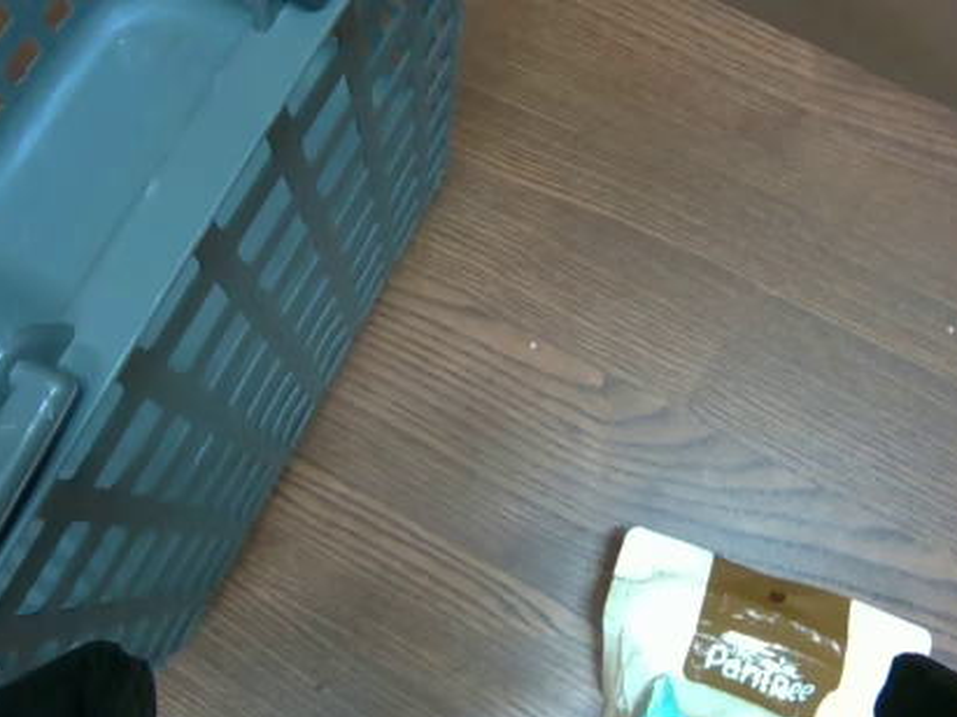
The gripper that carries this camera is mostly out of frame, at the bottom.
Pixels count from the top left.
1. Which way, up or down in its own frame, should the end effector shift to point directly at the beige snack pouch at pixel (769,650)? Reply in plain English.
Shift down.
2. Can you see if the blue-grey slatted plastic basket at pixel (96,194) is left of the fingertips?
Yes.
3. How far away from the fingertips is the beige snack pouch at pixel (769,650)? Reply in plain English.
That's about 29.8 cm.
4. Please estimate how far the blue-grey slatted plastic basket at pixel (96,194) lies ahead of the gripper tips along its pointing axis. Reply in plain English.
36.9 cm in the pointing direction.
